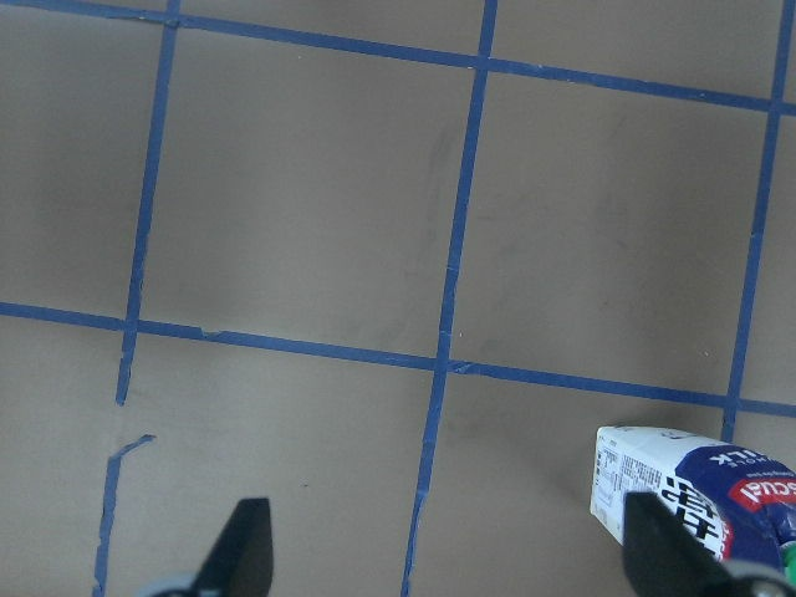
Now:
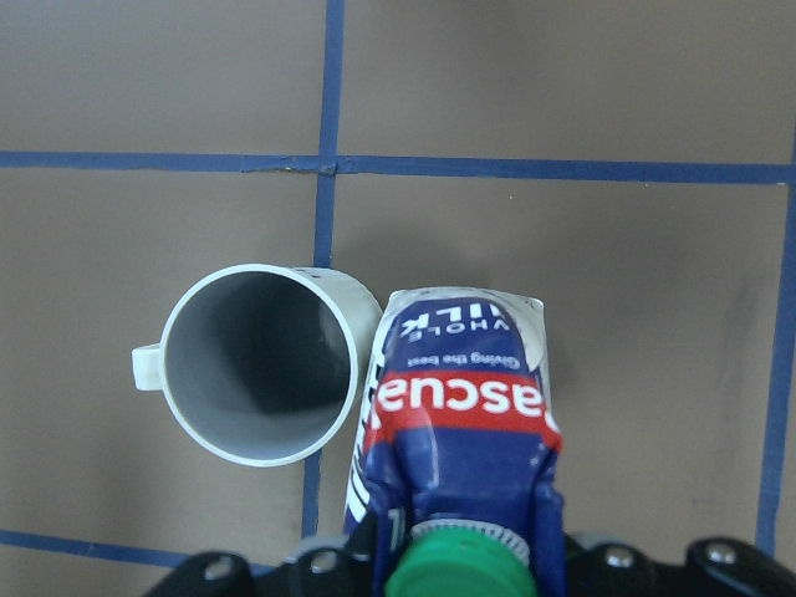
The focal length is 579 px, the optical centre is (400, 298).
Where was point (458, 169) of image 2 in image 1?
[264, 34]
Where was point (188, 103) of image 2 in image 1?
out of view
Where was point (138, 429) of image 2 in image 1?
[3, 207]
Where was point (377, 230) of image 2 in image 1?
[204, 70]
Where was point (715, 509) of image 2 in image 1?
[418, 280]
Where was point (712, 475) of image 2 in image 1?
[417, 257]
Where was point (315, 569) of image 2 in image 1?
on the gripper
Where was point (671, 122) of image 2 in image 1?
[405, 20]
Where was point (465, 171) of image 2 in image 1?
[269, 35]
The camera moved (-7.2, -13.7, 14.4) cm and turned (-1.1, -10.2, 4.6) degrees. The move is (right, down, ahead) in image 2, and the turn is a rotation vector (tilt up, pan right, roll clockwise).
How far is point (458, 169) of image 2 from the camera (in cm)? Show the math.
In image 1: (264, 34)
Lens distortion: small
With the camera's turn undone = (264, 34) rotated by (1.1, 10.2, -4.6) degrees = (348, 36)
Parallax in y = 36 - 169 = -133 px
Pixels from centre = 36 - 298 = -262 px
Depth = (focal length · move down - pixels from centre · move ahead) / parallax = (579 · (-13.7) - (-262) · 14.4) / (-133) = (-7932.3 - (-3772.8)) / (-133) = -4159.5 / (-133) = 31.3 cm
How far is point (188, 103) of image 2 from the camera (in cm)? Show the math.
In image 1: out of view, so can't triangulate
Estimated depth ≈ 32.9 cm
